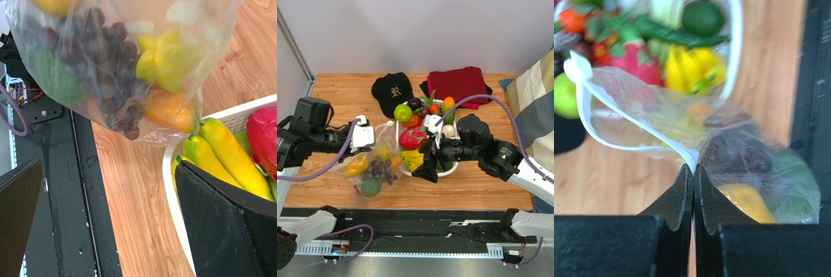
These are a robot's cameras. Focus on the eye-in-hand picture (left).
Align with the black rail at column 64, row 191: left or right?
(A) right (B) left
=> (B) left
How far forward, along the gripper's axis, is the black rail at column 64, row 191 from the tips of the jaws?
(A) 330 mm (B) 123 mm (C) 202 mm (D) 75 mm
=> (B) 123 mm
